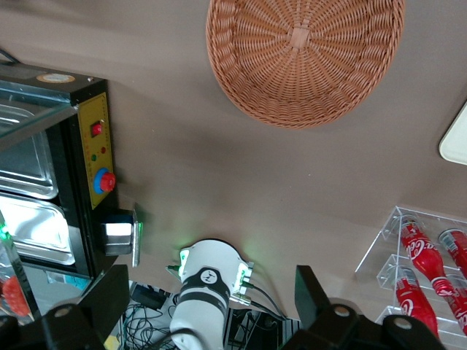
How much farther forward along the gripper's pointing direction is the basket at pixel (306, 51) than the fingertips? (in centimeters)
36.0 cm.

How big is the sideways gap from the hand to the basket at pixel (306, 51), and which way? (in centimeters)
Right 13.7 cm.

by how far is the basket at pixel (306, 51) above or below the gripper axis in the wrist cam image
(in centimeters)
Up 21.5 cm.

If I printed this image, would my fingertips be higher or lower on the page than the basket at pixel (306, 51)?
Lower.

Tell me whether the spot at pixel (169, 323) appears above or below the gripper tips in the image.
Below.

